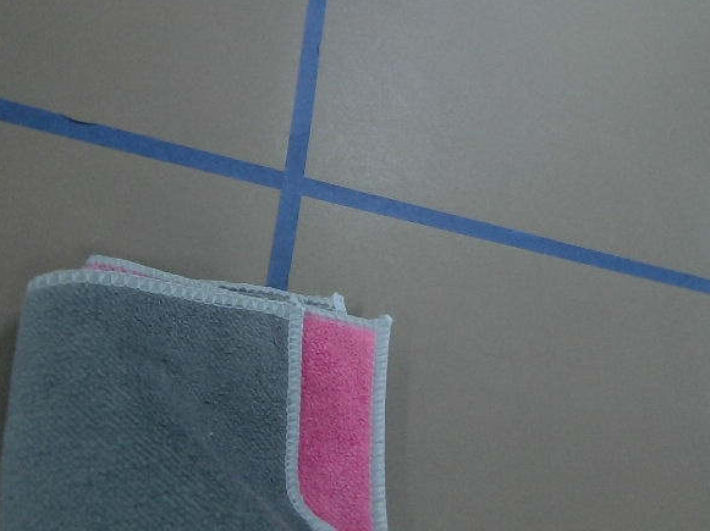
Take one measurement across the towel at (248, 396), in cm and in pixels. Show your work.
Actual size: about 14.1 cm
Edge pixels: (10, 392), (384, 399)
Size in the image = sqrt((384 - 10)^2 + (399 - 392)^2) = 374 px
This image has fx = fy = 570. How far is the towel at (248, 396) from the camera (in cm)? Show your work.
Depth = focal length * actual size / size in the image = 570 * 14.1 / 374 = 21.5 cm
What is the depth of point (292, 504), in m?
0.214
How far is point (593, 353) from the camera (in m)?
0.305
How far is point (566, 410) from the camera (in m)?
0.285
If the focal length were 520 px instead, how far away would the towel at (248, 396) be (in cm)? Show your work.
Depth = focal length * actual size / size in the image = 520 * 14.1 / 374 = 19.6 cm
